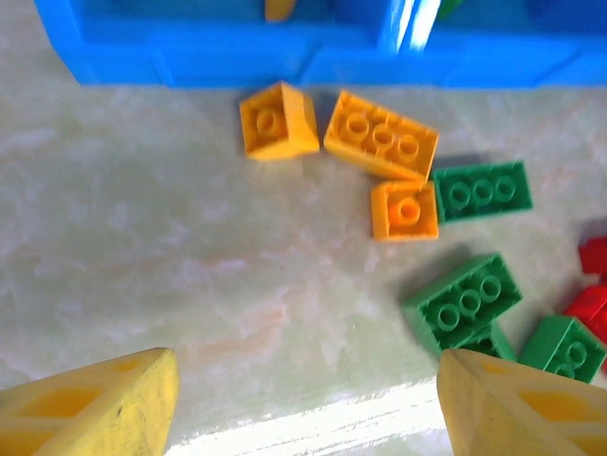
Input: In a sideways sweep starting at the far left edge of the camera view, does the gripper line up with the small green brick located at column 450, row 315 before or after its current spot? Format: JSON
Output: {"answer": "after"}
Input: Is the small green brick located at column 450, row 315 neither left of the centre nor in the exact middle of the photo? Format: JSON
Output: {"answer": "yes"}
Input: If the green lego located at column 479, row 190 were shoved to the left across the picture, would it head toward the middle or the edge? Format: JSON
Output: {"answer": "the middle"}
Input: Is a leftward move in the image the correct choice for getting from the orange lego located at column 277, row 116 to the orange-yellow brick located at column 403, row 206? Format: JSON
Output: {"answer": "no"}
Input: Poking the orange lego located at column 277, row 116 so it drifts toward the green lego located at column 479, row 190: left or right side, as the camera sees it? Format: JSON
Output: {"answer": "left"}
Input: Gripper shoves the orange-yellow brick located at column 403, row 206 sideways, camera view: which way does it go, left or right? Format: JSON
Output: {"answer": "right"}
